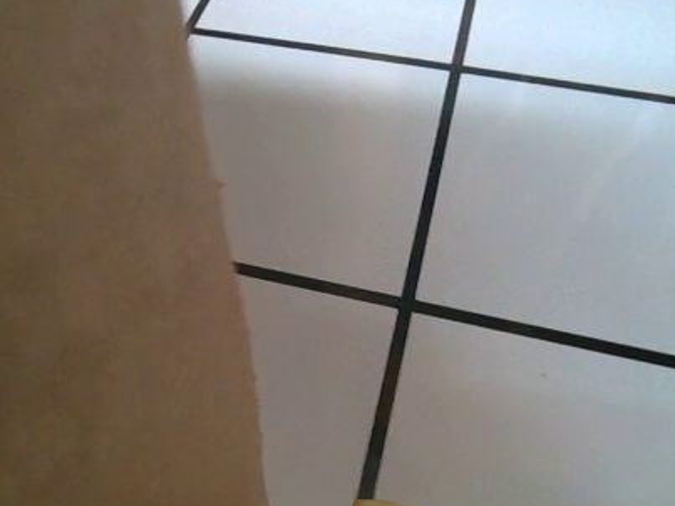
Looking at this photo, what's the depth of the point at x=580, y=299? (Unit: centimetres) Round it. 18 centimetres
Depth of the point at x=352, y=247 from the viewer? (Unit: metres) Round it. 0.19 metres
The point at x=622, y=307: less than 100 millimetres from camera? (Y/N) N
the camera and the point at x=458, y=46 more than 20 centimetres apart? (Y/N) Y
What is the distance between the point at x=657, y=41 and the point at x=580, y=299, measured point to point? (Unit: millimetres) 120 millimetres
